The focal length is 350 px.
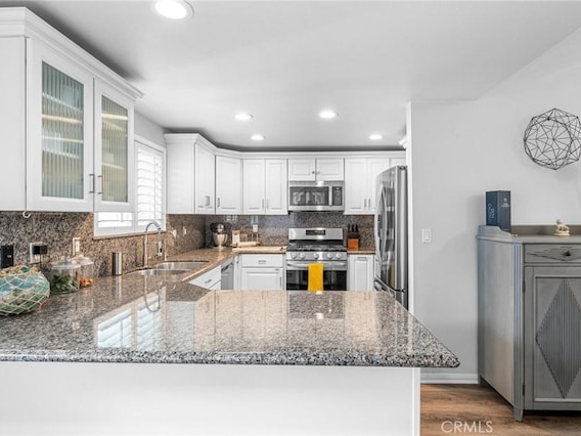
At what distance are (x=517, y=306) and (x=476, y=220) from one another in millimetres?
793

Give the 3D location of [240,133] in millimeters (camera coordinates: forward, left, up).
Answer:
(3983, 560, 957)

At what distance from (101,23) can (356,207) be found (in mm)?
3558

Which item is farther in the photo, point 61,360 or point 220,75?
point 220,75

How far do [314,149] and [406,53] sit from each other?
2.89m

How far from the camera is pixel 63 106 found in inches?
64.7

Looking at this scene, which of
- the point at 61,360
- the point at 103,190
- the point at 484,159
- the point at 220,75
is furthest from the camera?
the point at 484,159

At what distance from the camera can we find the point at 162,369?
3.93ft

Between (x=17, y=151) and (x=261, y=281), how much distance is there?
3242mm

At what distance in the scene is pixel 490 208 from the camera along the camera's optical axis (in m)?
2.68

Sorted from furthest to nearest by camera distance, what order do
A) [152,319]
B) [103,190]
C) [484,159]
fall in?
[484,159], [103,190], [152,319]

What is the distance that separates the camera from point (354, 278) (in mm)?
4367

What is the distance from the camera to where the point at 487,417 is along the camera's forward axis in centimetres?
237

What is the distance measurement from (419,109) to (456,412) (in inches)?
91.7

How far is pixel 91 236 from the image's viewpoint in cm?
242

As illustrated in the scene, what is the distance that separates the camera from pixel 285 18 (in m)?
1.64

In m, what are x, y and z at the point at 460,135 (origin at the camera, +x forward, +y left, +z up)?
(2.89, -1.42, 0.69)

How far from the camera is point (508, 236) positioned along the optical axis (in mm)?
2398

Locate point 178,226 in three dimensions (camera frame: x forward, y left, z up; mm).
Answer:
(4018, 1274, -99)

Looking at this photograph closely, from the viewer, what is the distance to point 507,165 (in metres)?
2.84

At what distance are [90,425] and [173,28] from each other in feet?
5.62

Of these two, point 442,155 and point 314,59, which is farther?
point 442,155
